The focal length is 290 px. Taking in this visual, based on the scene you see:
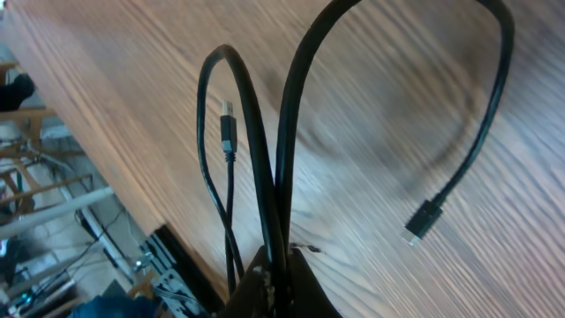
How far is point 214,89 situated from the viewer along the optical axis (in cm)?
27.9

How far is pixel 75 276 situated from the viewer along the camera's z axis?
88.75 inches

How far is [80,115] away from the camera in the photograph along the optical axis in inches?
16.31

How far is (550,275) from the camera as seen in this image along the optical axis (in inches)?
7.40

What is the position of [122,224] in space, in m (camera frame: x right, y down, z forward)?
(-1.009, 0.406, 1.783)

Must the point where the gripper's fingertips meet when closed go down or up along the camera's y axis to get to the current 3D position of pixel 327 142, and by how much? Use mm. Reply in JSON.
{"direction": "up", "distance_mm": 48}

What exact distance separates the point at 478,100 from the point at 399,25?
0.228 ft

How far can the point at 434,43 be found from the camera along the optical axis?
18.1 centimetres

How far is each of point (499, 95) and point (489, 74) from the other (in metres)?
0.014

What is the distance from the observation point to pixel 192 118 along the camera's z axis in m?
0.304

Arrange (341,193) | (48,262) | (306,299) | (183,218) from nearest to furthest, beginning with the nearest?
(306,299), (341,193), (183,218), (48,262)

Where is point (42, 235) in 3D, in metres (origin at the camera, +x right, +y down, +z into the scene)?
(-1.907, 0.599, 2.247)

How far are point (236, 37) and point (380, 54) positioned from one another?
4.94 inches

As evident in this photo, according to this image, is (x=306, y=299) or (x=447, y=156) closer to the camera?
(x=306, y=299)

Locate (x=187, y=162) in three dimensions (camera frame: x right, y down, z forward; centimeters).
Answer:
(-11.0, 0.4, 32.9)

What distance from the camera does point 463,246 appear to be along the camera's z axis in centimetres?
20.9

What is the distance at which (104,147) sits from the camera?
0.407m

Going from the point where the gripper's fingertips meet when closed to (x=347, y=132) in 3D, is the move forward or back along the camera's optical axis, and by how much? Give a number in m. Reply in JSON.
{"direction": "forward", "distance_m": 0.132}

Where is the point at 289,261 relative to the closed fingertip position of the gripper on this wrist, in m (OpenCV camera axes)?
(0.003, -0.005, -0.016)

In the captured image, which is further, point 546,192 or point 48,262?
point 48,262

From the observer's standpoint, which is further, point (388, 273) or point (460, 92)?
point (388, 273)

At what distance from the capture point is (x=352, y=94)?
8.51 inches

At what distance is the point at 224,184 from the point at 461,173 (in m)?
0.219

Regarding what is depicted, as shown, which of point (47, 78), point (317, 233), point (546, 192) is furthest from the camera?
point (47, 78)

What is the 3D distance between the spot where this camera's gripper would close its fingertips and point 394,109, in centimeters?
15.3

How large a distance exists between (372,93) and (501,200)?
4.44 inches

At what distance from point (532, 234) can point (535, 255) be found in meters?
0.016
